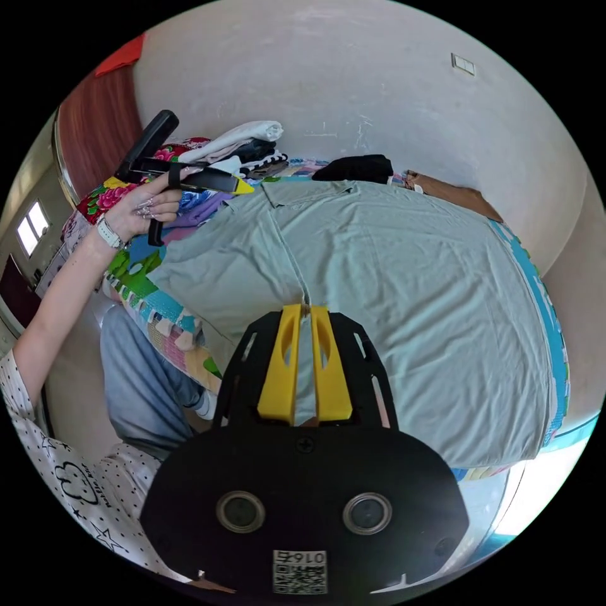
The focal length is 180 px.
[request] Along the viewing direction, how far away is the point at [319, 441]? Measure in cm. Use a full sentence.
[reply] From the lens, the point at [319, 441] is about 4.6 centimeters away.
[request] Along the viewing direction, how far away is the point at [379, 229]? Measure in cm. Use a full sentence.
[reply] From the lens, the point at [379, 229] is about 42.1 centimeters away.
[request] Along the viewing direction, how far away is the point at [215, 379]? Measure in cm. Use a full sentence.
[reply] From the lens, the point at [215, 379] is about 31.2 centimeters away.
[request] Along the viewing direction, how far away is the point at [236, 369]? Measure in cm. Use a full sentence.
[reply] From the lens, the point at [236, 369] is about 7.4 centimeters away.
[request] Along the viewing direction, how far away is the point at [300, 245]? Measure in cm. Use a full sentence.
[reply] From the lens, the point at [300, 245] is about 40.2 centimeters away.
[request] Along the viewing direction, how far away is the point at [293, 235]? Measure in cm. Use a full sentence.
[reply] From the lens, the point at [293, 235] is about 42.8 centimeters away.
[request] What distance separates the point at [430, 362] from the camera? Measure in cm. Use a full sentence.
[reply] From the look of it, the point at [430, 362] is 22.3 centimeters from the camera.
